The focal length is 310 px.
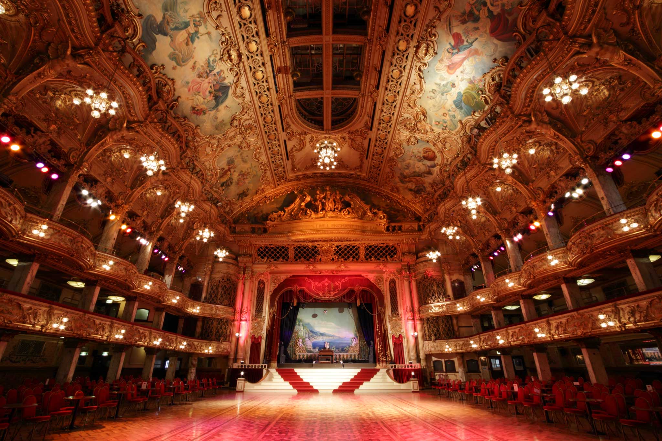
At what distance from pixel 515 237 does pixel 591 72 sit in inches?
309

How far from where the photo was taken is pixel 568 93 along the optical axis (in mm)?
7621

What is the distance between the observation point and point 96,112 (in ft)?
23.4

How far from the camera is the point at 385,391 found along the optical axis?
16.5 meters

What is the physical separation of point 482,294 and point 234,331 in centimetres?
1450

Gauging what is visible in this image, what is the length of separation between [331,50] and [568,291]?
45.5ft

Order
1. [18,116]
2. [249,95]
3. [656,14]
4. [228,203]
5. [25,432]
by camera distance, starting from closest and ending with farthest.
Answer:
[25,432], [656,14], [18,116], [249,95], [228,203]

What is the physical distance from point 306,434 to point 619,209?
1188cm

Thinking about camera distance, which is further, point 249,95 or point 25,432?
point 249,95

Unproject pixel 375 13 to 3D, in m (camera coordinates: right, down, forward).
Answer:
(1.69, -7.89, 11.73)

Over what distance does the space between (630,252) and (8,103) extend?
18.4 metres

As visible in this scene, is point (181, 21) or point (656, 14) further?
point (181, 21)

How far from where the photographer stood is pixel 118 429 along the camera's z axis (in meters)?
7.04

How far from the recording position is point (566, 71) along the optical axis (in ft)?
33.1

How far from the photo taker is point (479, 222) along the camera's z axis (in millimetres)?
17406

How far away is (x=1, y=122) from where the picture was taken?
29.9 ft

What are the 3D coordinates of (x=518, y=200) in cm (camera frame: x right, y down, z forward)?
(888, -93, 1462)

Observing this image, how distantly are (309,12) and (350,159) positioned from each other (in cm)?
874

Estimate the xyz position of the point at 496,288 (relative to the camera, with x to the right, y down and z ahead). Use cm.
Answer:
(794, 327, 1478)

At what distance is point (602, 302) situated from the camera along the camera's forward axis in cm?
957

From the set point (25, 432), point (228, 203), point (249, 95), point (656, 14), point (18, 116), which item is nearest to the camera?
point (25, 432)

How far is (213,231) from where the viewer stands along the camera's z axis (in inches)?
760
